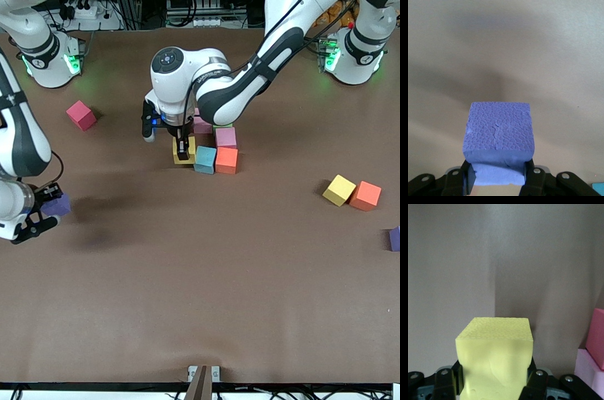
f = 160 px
Query: What's the camera depth reading for the spot at (421, 49)? Measure in inches.
Result: 10
Query: Answer this for the image: the spot at (536, 174) closer to the camera than the purple block at (499, 132)?
Result: Yes.
Query: How far does the camera sit from the spot at (443, 119)? Measure in inches.
Result: 12
Query: The spot at (416, 62): more than 7 inches from the lens or not?
Result: Yes.
Query: Can you tell how far the spot at (591, 151) is from the camera? Measure in inches.
Result: 11
Query: What's the distance from my viewpoint to the spot at (570, 88)? Measure in inches.
Result: 9
